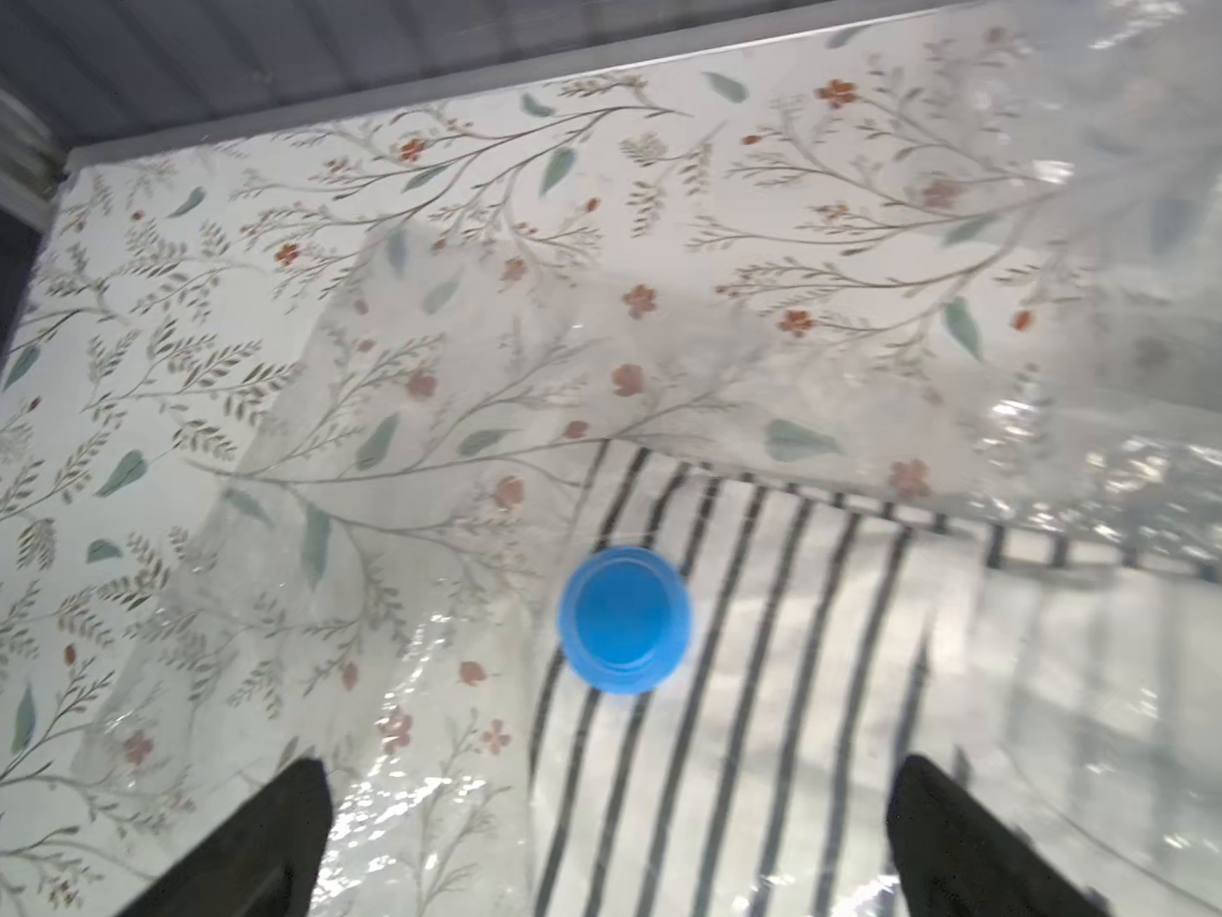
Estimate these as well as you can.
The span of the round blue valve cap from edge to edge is 4.9cm.
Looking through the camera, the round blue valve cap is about 21.0cm away.
